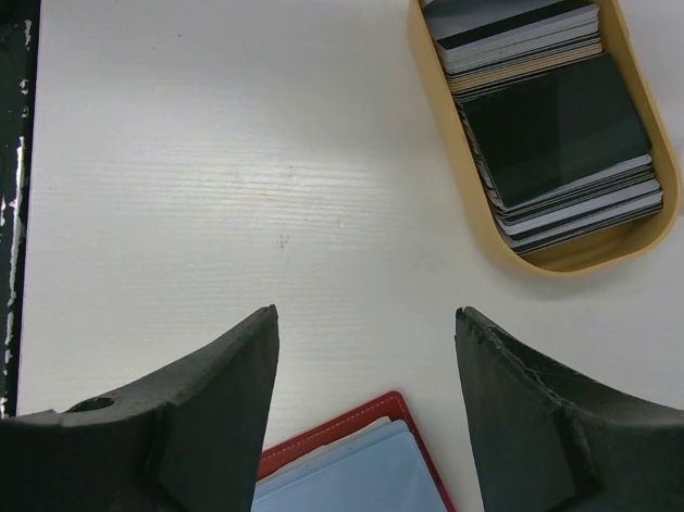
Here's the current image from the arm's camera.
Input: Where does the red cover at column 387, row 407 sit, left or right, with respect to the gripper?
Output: Right.
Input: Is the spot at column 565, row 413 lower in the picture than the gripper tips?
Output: Yes.
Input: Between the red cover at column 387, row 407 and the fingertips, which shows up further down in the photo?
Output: The red cover at column 387, row 407.
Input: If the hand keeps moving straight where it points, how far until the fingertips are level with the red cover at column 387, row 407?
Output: ~2.0 centimetres.
